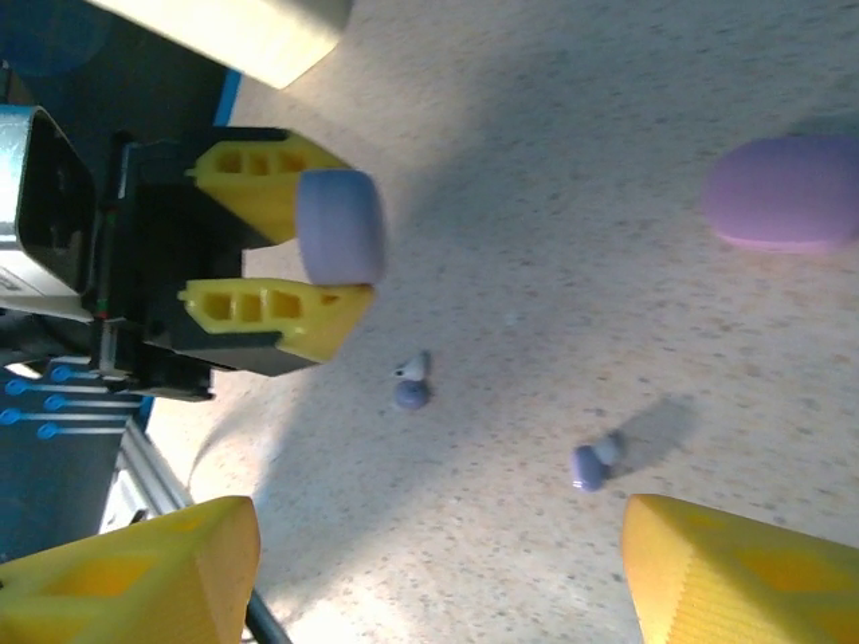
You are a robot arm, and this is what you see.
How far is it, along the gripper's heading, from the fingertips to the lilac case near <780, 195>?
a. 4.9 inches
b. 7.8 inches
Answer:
a
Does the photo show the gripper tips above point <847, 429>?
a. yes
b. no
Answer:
b
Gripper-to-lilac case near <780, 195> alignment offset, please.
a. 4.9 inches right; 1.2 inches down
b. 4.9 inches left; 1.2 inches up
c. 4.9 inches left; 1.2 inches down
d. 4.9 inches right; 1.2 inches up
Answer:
d
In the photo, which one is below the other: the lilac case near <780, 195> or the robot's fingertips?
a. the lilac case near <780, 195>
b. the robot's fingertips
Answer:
b
